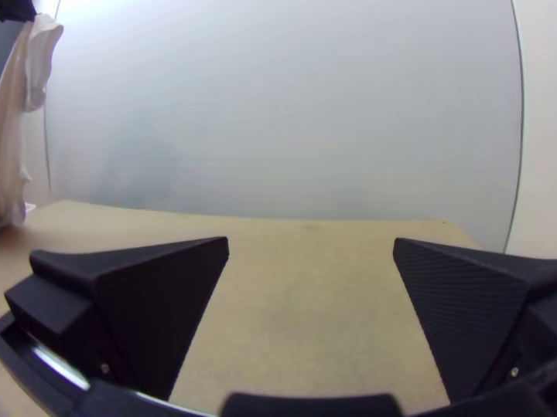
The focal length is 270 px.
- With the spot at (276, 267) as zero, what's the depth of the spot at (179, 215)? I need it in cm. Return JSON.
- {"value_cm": 22.1}
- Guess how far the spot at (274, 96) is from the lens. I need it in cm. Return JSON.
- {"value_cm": 61.3}
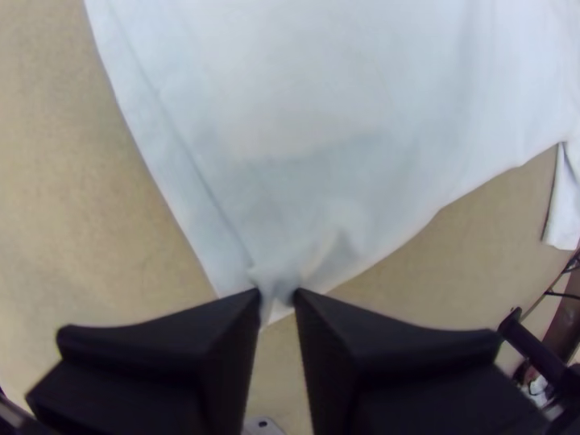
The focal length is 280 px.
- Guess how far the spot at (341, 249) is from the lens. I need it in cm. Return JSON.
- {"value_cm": 14.7}
